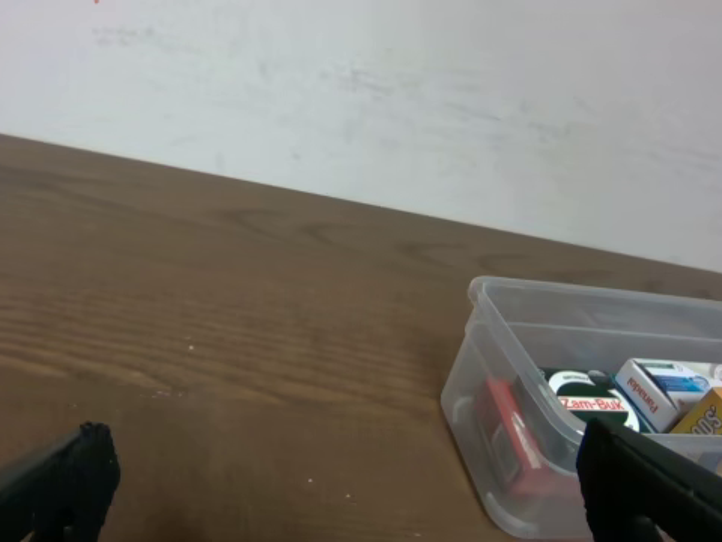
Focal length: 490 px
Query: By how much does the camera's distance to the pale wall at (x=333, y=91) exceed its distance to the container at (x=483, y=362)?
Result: approx. 23.9 cm
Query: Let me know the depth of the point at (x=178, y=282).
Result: approx. 39.7 cm
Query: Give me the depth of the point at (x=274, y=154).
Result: approx. 58.0 cm
